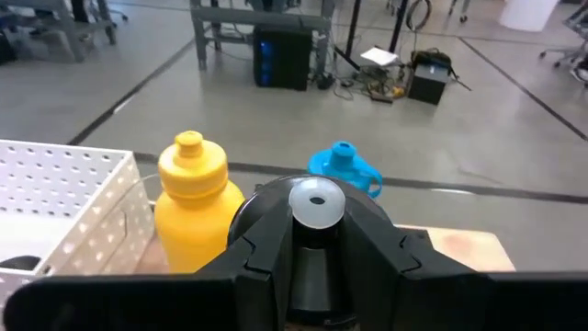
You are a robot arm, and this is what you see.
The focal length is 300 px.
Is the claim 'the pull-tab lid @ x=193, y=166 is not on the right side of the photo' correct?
yes

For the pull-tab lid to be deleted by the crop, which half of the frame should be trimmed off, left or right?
left

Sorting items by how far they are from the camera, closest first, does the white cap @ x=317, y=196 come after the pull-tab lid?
no

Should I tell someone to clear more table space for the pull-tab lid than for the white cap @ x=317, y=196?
yes

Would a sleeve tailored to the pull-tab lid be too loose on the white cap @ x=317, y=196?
yes

